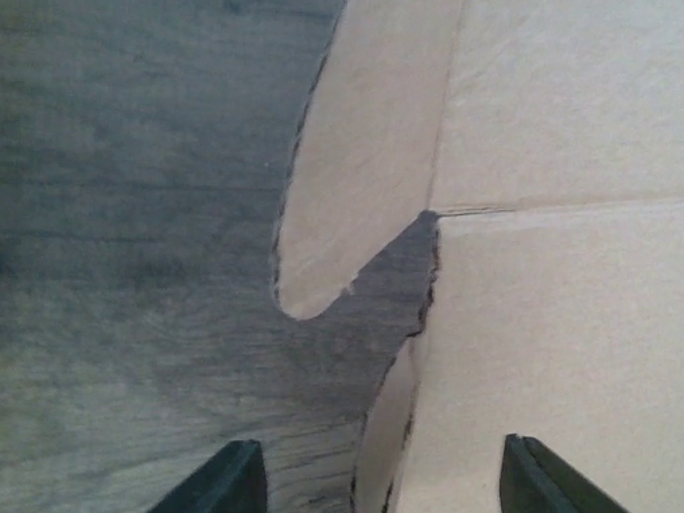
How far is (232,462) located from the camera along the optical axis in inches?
3.19

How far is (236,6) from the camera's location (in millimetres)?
363

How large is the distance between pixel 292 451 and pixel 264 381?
0.04 meters

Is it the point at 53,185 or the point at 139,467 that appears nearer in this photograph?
the point at 139,467

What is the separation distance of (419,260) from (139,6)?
0.778ft

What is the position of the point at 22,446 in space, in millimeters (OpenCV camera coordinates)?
(-144, 86, 243)

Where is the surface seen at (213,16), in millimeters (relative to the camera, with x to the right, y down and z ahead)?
(-83, -156, 355)

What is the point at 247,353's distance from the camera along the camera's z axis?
28.1cm

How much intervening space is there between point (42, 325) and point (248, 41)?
21.4 centimetres

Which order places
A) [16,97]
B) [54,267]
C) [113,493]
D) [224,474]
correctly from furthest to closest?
1. [16,97]
2. [54,267]
3. [113,493]
4. [224,474]

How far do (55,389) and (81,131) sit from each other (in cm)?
14.2

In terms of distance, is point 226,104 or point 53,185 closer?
point 53,185

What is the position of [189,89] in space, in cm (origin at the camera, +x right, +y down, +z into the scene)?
(-9.2, -10.1, 33.1)

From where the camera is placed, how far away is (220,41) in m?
0.35

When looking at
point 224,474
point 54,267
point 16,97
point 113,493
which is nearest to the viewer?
point 224,474

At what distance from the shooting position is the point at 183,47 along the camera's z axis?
13.42 inches

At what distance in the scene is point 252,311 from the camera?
0.29 metres

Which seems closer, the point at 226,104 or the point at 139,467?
the point at 139,467

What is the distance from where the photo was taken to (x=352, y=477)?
26.8 centimetres

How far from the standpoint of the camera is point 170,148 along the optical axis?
314mm

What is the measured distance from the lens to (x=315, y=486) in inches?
10.38

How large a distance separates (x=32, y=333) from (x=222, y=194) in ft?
0.39

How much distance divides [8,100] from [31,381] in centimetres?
15.6
